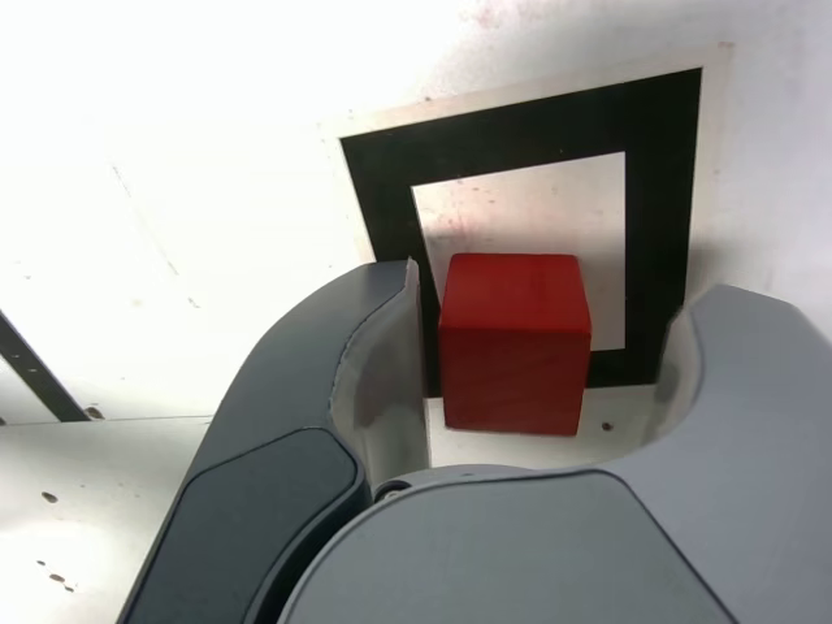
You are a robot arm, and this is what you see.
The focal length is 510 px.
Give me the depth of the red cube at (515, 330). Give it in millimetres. 133 millimetres.
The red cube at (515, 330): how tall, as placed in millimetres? 45 millimetres.
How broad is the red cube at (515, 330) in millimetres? 39 millimetres.
